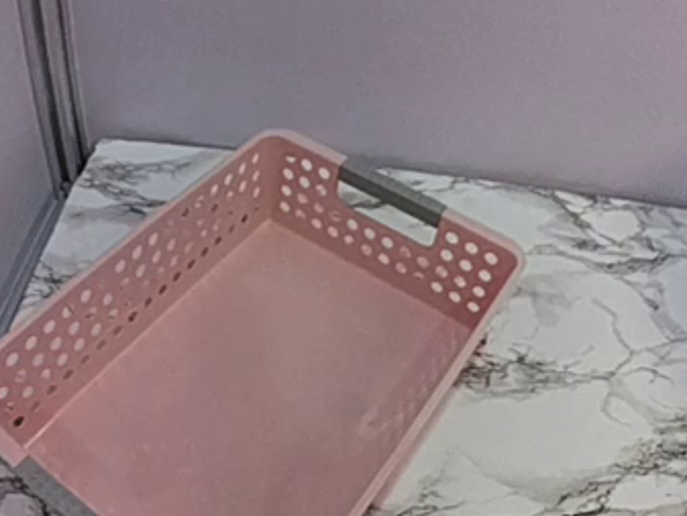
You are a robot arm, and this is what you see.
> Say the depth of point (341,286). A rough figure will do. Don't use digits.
fifty centimetres
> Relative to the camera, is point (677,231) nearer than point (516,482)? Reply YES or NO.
NO
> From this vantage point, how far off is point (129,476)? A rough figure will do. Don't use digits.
thirty-nine centimetres
